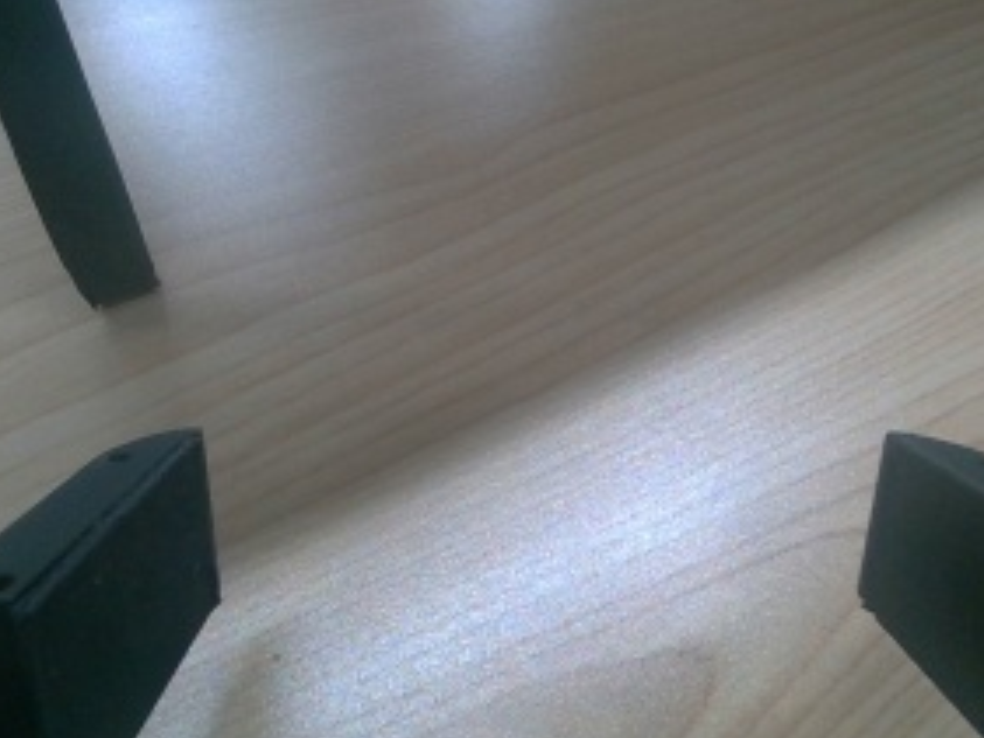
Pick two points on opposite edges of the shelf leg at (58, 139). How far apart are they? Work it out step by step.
True size ~ 1.4 cm
Opposite edges: (15, 159), (98, 123)
Apparent size = sqrt((98 - 15)**2 + (159 - 123)**2) = 90 px
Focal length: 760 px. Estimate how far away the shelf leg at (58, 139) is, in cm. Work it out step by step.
Depth = focal length * true size / apparent size = 760 * 1.4 / 90 = 11.8 cm
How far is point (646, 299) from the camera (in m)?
0.163
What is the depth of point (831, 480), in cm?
13.6
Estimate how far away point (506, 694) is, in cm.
11.1
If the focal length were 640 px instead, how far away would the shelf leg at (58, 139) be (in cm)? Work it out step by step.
Depth = focal length * true size / apparent size = 640 * 1.4 / 90 = 10.0 cm
